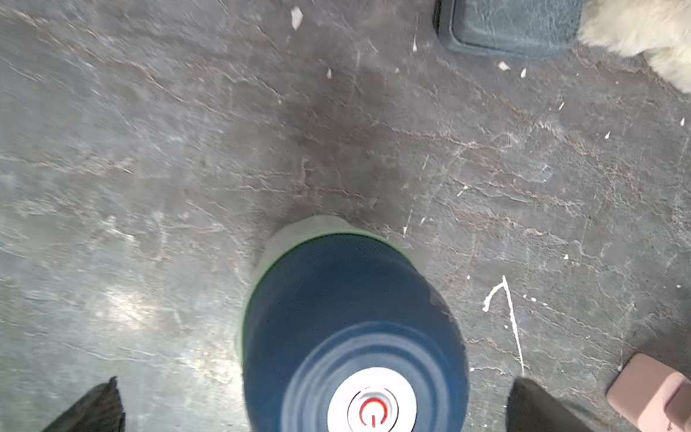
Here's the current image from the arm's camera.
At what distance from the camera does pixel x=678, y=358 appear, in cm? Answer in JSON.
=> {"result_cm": 32}
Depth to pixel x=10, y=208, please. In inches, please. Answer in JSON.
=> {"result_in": 8}
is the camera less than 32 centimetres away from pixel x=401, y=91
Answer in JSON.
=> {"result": true}
